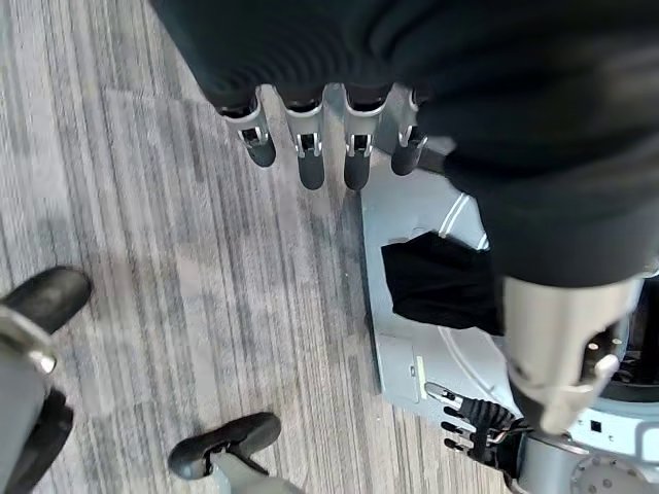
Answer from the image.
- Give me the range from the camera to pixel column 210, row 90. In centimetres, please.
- About 8.1 cm.
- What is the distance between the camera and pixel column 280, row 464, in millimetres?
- Maybe 593 mm.
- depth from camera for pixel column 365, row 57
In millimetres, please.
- About 64 mm from the camera.
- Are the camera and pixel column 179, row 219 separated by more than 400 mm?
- yep
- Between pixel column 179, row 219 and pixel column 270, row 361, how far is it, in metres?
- Close to 0.291 m.
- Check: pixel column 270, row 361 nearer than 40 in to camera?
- yep
